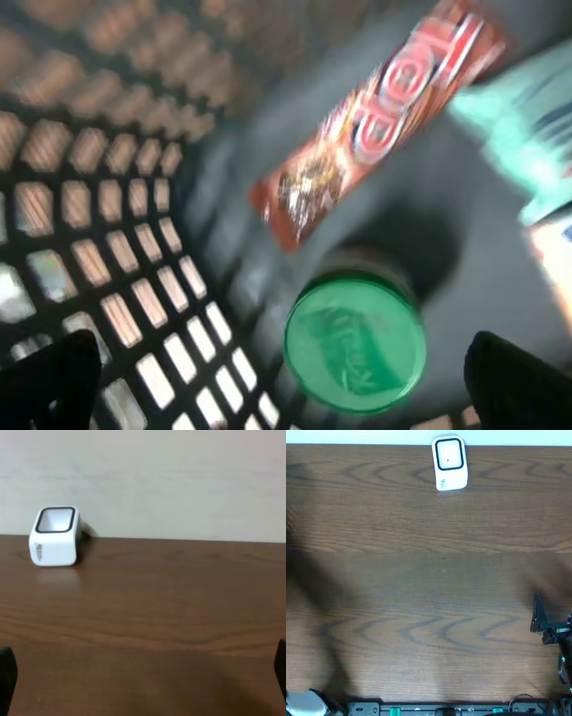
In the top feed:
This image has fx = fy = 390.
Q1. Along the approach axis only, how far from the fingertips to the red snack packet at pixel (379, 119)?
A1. 0.154 meters

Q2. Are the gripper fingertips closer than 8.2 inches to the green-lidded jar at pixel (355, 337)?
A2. Yes

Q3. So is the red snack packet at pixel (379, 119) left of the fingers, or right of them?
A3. Right

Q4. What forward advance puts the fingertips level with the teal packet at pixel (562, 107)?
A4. 0.132 meters

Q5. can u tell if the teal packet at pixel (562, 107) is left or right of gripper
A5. Right

